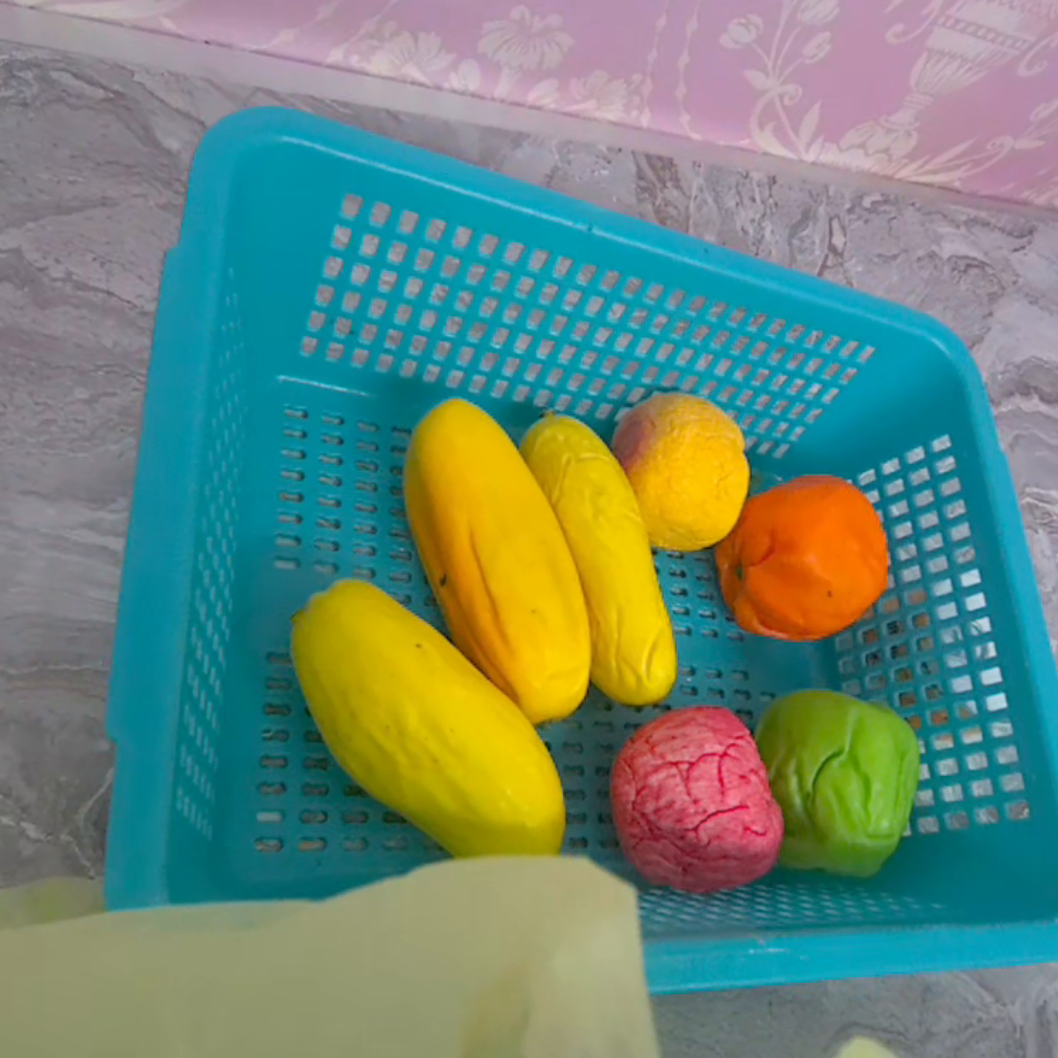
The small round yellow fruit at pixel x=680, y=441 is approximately 53 millimetres in width.
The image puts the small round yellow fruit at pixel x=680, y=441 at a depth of 416 millimetres.
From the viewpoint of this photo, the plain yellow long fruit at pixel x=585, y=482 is 401 millimetres away.
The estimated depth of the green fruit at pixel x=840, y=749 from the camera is 389 millimetres.
